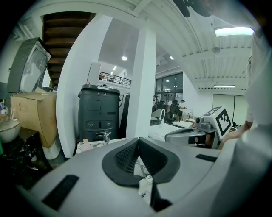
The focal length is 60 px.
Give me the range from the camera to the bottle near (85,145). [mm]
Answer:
Depth: 401 mm.
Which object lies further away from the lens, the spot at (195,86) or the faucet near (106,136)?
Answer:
The spot at (195,86) sits farther back.
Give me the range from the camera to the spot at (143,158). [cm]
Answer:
About 8.8 cm from the camera.
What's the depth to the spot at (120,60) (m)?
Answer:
4.827 m from the camera.
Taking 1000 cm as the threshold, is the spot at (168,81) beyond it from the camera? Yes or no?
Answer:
no
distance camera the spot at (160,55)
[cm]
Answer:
The depth is 420.6 cm.
